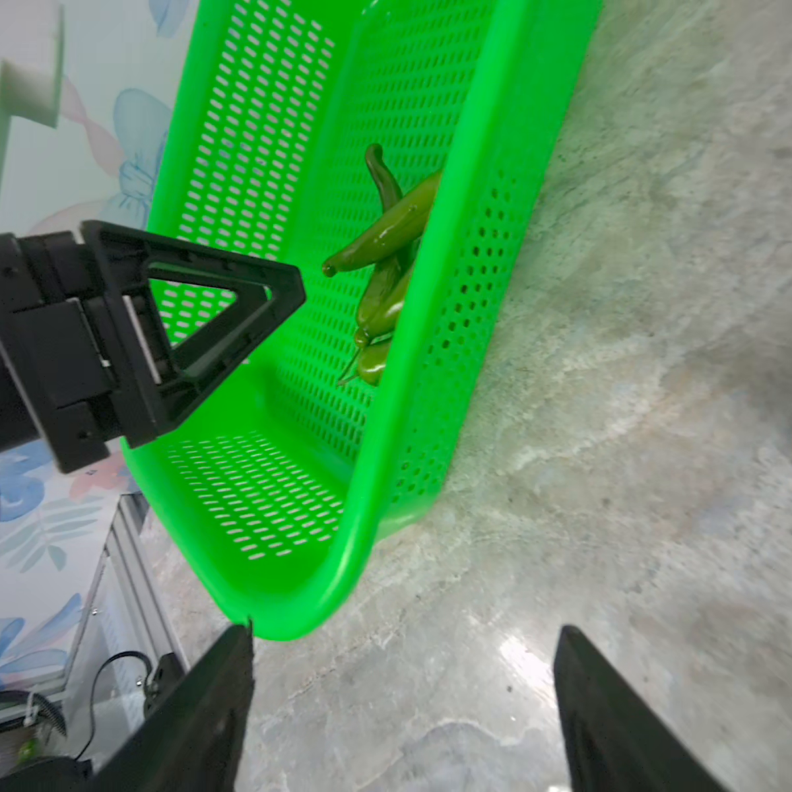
Q1. If the gripper moves right, does it get farther from the bright green basket near (299,468)?
[A] Yes
[B] No
A1. A

Q2. quick one: in the image, would the curved green pepper near (400,224) go down or up to get to the bright green basket near (299,468)?
[A] down
[B] up
A2. A

